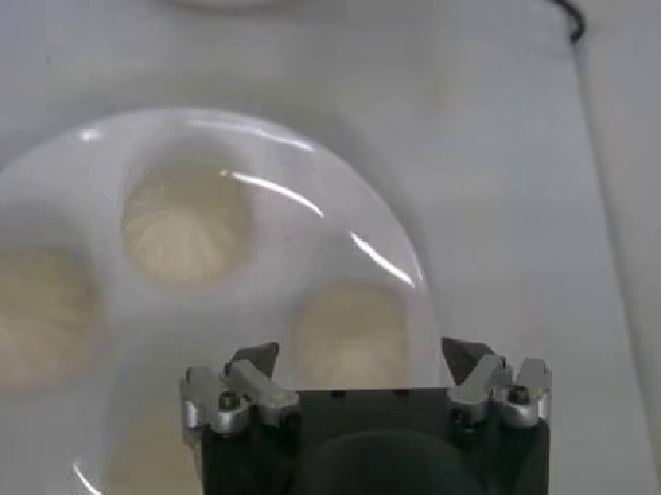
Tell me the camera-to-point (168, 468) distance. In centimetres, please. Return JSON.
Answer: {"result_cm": 27.4}
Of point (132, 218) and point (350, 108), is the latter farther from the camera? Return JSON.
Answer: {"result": true}
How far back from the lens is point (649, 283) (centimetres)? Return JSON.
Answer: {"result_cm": 35.9}
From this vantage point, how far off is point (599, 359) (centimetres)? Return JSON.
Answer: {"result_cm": 34.0}
